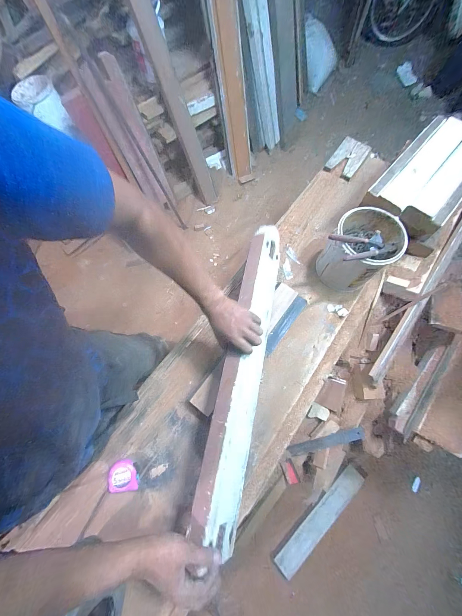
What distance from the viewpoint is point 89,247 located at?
1514mm

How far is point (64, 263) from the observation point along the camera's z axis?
1.490 m

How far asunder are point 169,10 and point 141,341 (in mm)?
1896

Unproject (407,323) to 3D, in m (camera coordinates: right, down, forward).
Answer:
(0.588, 0.052, 0.798)

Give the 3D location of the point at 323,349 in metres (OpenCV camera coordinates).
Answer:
(0.281, 0.126, 0.728)

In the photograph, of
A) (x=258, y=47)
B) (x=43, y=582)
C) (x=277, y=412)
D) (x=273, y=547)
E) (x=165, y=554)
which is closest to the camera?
(x=43, y=582)

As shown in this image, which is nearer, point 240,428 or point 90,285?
point 240,428

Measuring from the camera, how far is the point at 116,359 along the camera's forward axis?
55.8 cm

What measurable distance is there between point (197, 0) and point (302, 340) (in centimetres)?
182.0

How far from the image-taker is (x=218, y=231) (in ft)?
5.234

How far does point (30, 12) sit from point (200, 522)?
238.1 cm

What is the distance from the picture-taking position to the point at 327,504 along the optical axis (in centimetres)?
123.4

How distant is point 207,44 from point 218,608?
284.8 cm

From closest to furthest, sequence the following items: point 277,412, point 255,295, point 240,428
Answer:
point 240,428 < point 255,295 < point 277,412

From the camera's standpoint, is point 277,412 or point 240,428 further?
point 277,412

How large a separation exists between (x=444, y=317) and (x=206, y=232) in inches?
50.72

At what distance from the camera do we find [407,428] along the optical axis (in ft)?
2.510

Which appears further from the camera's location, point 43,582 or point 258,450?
point 258,450

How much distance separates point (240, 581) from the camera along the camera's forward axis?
3.866 ft

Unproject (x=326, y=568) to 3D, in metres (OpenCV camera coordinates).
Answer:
(0.475, 1.293, 1.190)

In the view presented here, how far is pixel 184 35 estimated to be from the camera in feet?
4.648

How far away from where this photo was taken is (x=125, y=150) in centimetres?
123.0

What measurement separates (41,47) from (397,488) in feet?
10.546
